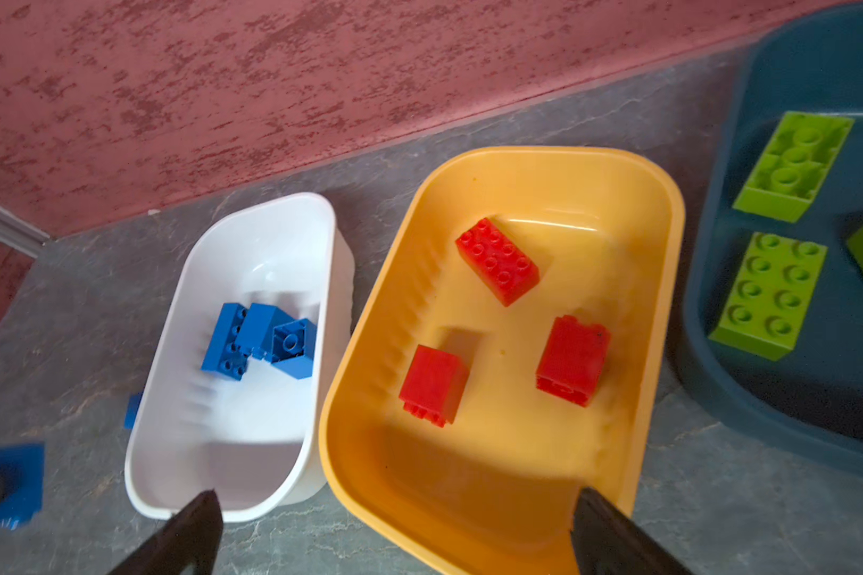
1. Looking at the wrist feed, should the fingers be moved up or down to point at the green lego at (781, 264)?
Up, in its own frame.
2. Do you know how far the fingertips are from the white tub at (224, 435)? A rough figure will do.
roughly 277 millimetres
3. Quick check: fingertips to the blue lego at (292, 335), along the approach axis, how far? A rough figure will do.
Estimated 185 millimetres.
4. How far do I shift left or right to line up with the blue lego at (292, 335)? A rough figure will do.
Roughly 75 millimetres left.
5. For the green lego at (781, 264), what's the left/right correction for the gripper? A rough figure will do.
About 224 millimetres right, I think.
